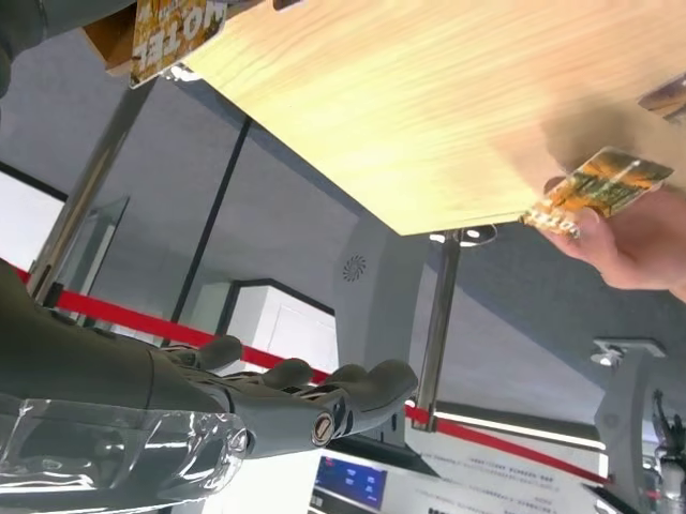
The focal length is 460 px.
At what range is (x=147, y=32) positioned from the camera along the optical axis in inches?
6.44

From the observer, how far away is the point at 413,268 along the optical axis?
153.4 centimetres

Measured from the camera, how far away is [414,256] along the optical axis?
154.9 centimetres

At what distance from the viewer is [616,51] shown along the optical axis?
28.7 centimetres

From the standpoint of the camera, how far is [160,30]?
0.520ft

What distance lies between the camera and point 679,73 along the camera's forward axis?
0.966 feet

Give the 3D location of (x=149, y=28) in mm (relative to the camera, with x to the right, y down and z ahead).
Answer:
(-71, -84, 163)

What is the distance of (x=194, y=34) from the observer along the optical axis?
14.6 cm

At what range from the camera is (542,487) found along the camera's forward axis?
7030 millimetres

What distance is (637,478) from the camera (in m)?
3.052
